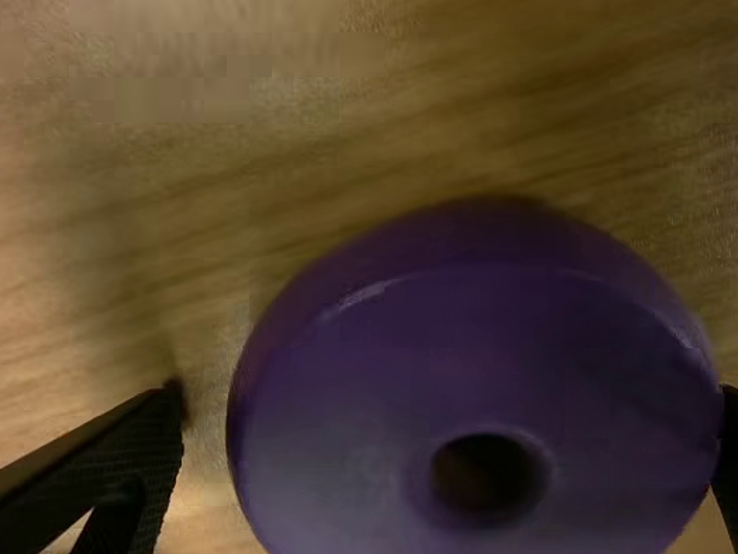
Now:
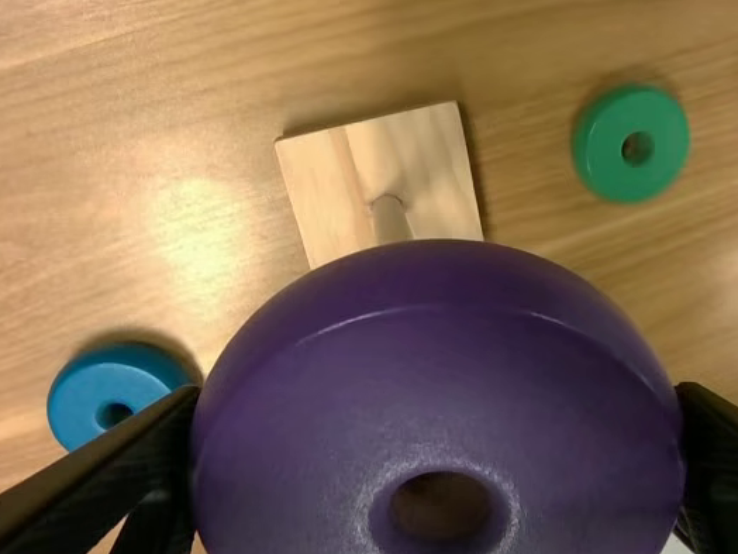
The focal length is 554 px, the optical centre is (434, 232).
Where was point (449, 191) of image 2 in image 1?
out of view
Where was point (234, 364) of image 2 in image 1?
on the gripper
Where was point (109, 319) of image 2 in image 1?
out of view
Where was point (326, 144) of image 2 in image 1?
out of view
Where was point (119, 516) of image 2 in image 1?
on the gripper
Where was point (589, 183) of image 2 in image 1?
out of view
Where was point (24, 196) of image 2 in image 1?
out of view
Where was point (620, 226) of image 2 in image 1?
out of view
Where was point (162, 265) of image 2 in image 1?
out of view
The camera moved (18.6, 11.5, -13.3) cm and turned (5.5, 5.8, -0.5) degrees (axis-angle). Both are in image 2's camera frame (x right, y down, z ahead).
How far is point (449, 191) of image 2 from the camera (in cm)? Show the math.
Match in image 1: out of view, so can't triangulate
Estimated depth ≈ 26.1 cm
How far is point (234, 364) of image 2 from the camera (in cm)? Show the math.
Match in image 1: it moves with the camera, so can't triangulate
Estimated depth ≈ 7.7 cm
